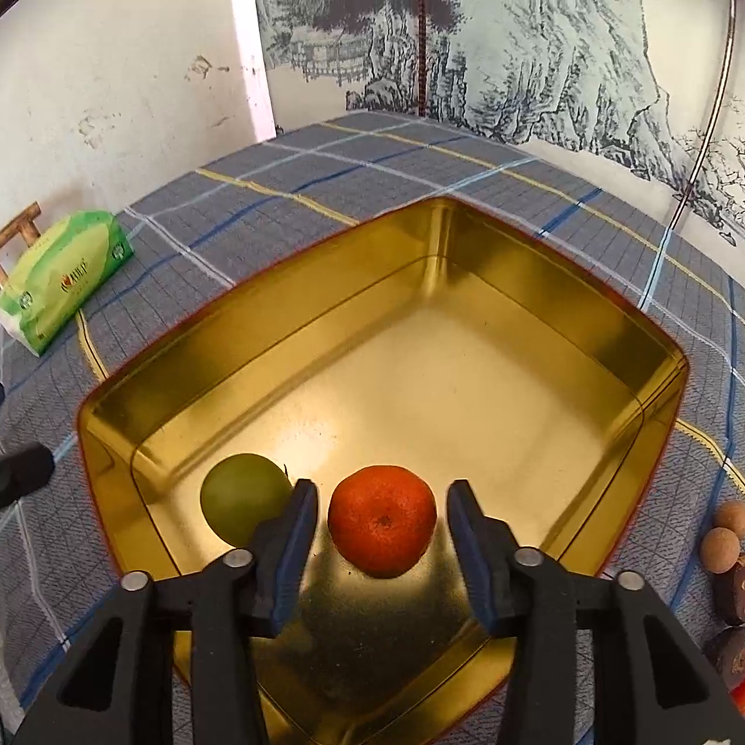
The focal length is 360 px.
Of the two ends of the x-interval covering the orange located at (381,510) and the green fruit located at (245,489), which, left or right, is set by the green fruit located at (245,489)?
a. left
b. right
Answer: a
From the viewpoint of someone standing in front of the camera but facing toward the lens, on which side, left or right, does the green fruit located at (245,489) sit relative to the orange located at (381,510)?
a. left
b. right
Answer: b
